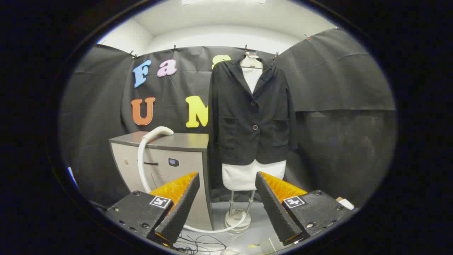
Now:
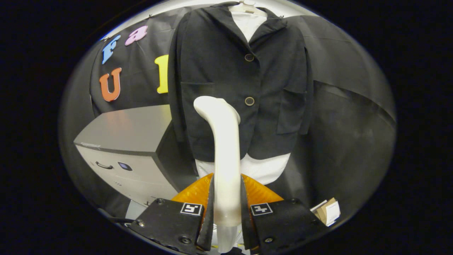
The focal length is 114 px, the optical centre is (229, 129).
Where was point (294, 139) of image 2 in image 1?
[285, 149]
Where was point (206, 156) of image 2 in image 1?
[230, 161]
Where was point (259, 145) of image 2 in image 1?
[263, 154]
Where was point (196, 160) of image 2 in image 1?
[223, 164]
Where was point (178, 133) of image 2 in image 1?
[212, 147]
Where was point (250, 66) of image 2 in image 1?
[254, 107]
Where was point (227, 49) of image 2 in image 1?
[241, 99]
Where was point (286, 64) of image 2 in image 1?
[274, 104]
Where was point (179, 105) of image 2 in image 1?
[215, 130]
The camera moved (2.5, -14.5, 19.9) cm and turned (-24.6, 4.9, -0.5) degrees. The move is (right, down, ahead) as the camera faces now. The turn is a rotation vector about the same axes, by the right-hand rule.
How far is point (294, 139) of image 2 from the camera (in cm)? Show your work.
In image 1: (285, 149)
Lens distortion: too large to triangulate
Depth ≈ 33.7 cm
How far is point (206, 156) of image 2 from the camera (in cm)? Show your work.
In image 1: (230, 161)
Lens distortion: too large to triangulate
Depth ≈ 31.4 cm
